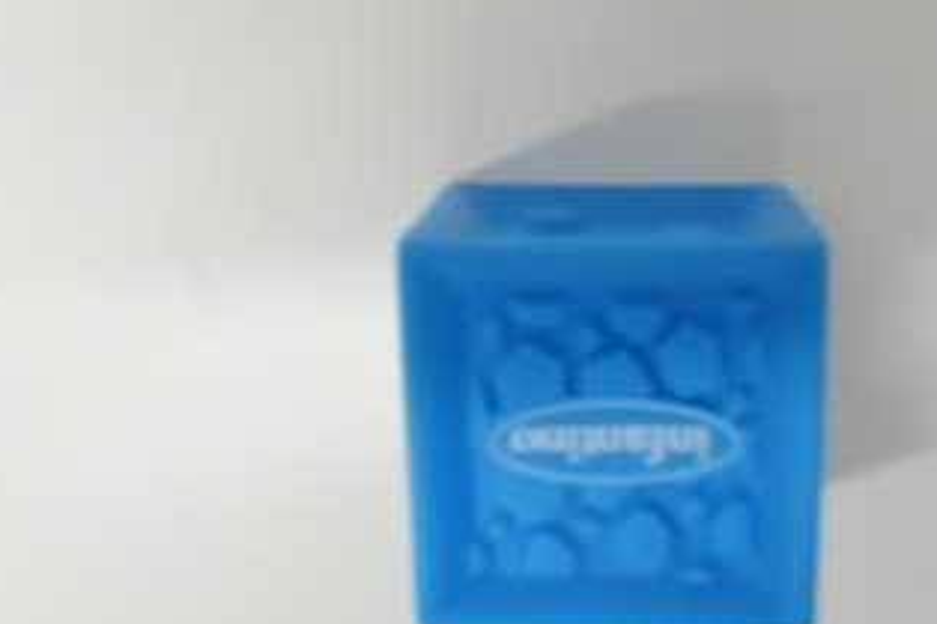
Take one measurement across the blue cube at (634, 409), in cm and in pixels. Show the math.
True size ≈ 5.3 cm
Opposite edges: (410, 409), (822, 409)
Apparent size = 822 − 410 = 412 px
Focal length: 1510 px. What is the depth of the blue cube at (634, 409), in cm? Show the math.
Distance = focal length × true size / apparent size = 1510 × 5.3 / 412 = 19.4 cm
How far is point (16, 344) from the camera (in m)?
0.243
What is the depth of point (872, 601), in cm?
25.4
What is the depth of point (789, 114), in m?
0.230
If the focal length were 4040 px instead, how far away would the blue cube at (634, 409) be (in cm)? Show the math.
Distance = focal length × true size / apparent size = 4040 × 5.3 / 412 = 52.0 cm
